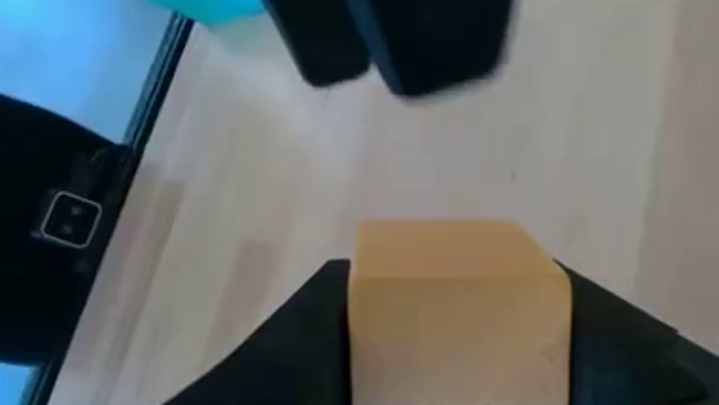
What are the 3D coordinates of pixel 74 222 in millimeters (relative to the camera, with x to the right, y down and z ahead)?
(-258, 18, 564)

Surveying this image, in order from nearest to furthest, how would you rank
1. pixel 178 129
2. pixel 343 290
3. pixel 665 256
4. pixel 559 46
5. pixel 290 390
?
1. pixel 290 390
2. pixel 343 290
3. pixel 665 256
4. pixel 559 46
5. pixel 178 129

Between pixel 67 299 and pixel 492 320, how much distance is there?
59.6 cm

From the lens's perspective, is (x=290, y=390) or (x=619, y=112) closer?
(x=290, y=390)

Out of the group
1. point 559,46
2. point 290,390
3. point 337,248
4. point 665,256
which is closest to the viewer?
point 290,390

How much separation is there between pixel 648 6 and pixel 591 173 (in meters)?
0.10

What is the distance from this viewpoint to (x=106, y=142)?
1.997ft

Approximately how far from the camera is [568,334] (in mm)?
82

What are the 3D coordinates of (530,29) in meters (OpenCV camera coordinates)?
(0.107, -0.108, 0.372)

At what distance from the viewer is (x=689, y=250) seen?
0.894ft

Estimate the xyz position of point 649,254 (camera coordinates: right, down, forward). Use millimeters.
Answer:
(138, 25, 282)

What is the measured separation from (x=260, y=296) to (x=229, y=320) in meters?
0.03

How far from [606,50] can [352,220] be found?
0.19 metres

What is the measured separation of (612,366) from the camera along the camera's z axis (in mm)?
72

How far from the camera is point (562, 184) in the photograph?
1.059 feet

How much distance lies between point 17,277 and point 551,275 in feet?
2.04

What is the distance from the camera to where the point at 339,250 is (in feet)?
1.31

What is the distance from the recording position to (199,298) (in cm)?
47.1

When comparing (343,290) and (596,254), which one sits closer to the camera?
(343,290)

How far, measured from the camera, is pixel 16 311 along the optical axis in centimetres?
59.7

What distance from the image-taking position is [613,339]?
0.07 metres

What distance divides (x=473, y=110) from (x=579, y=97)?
0.219ft

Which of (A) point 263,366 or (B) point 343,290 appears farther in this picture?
(B) point 343,290
